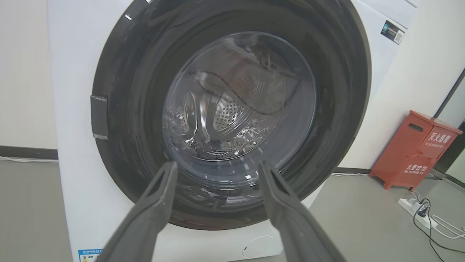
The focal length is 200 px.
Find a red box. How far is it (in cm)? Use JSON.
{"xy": [415, 150], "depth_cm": 105.8}
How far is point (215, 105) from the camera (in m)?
0.376
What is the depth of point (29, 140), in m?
0.835
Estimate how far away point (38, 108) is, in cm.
79.3
